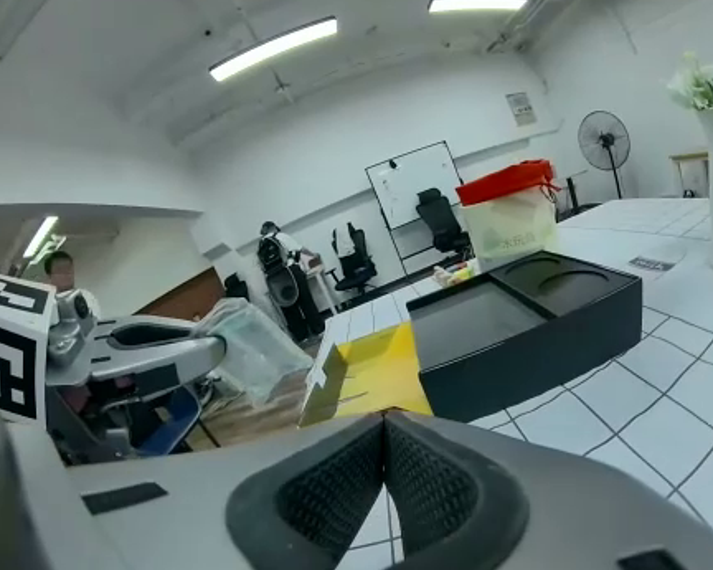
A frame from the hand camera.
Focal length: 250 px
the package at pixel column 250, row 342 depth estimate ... 0.7 ft
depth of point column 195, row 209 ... 10.6 ft
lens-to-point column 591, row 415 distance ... 0.5 ft
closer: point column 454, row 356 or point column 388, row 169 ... Point column 454, row 356
